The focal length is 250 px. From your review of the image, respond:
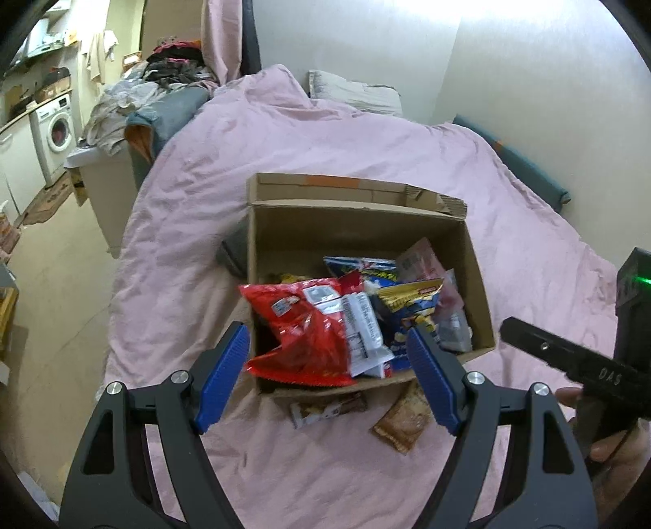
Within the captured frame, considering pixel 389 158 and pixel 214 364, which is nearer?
pixel 214 364

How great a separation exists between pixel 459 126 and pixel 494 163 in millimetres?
295

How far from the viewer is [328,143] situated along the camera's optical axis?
775 millimetres

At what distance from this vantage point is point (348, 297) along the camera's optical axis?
25.4 cm

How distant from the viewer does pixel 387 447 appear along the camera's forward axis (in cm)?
22.0

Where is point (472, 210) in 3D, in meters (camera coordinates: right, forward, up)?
(0.412, 0.613, 0.144)

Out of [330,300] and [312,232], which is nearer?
[330,300]

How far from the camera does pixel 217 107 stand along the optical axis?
0.521m

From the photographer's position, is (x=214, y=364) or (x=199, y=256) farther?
(x=199, y=256)

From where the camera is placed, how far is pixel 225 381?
0.278ft

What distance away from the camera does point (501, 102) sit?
0.981 meters

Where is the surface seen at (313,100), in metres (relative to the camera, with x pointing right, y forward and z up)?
(-0.057, 0.947, 0.712)

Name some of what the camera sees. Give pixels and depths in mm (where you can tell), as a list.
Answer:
- cardboard box [480, 309]: 277 mm
- pink bedcover [326, 138]: 792 mm
- small green light [642, 279]

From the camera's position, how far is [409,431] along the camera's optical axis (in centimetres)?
23.0

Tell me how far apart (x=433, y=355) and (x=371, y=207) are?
209mm

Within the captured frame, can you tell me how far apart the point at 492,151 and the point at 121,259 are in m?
1.394

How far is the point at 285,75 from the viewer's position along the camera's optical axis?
79.4 cm

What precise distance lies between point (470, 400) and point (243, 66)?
1.294m
